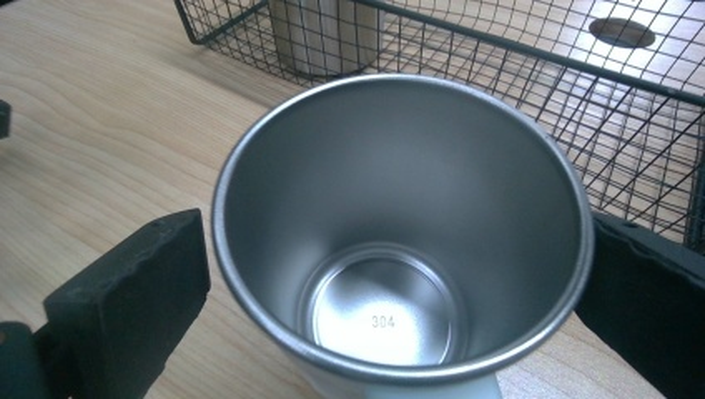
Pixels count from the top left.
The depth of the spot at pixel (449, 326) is 119 mm.
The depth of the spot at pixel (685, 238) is 184 mm.
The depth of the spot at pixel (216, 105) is 265 mm.
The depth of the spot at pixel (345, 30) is 252 mm.
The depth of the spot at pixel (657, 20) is 312 mm.
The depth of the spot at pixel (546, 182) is 85 mm.
